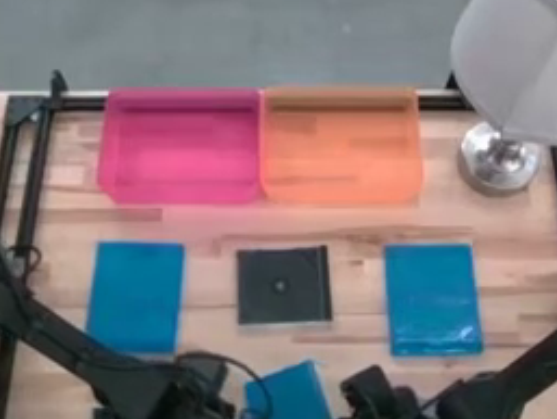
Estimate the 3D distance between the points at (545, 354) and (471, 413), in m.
0.10
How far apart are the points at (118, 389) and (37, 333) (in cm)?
10.4
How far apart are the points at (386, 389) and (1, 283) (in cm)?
44.7
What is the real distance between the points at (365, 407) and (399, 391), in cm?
10.3
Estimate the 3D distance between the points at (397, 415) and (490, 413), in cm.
14.1
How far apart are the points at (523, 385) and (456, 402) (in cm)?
6.9
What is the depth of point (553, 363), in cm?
66.3
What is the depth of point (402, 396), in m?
0.87
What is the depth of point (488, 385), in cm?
69.1
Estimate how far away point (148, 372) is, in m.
0.73
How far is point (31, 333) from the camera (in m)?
0.67
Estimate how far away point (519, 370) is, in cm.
68.0
